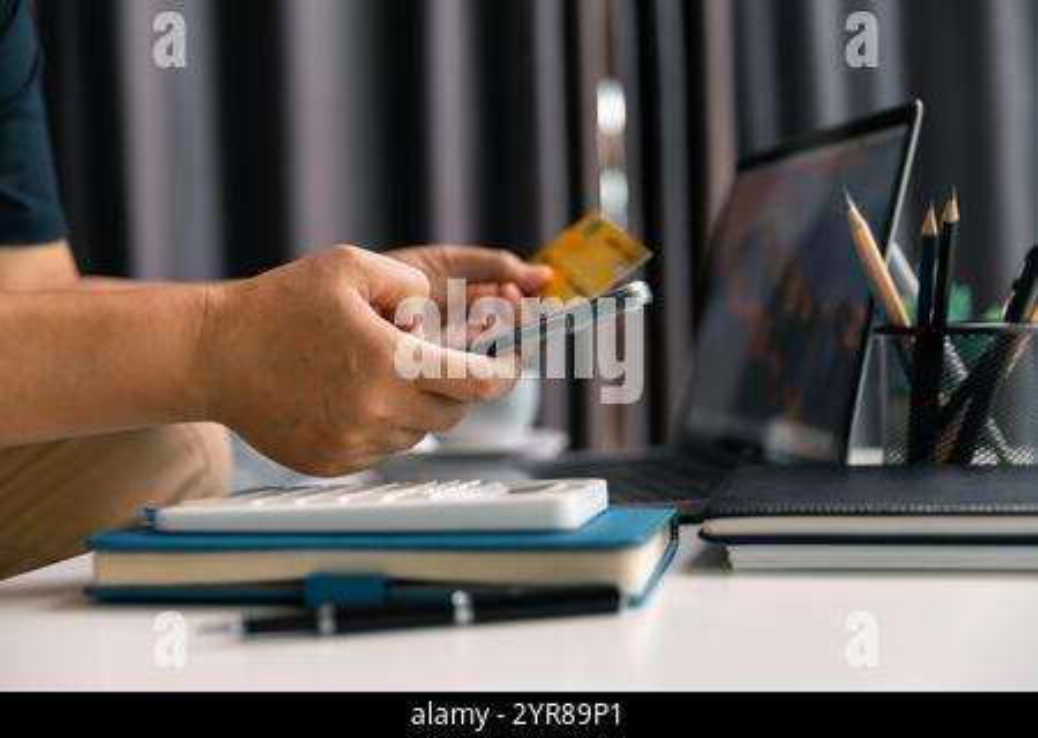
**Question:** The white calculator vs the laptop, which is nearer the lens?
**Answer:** The white calculator

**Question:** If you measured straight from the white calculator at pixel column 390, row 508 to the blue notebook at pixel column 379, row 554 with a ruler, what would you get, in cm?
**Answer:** Around 2.2cm

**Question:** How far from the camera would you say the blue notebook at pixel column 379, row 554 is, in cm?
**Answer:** Around 68.8cm

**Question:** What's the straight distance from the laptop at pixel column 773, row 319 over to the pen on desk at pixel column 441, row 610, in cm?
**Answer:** Around 55.1cm

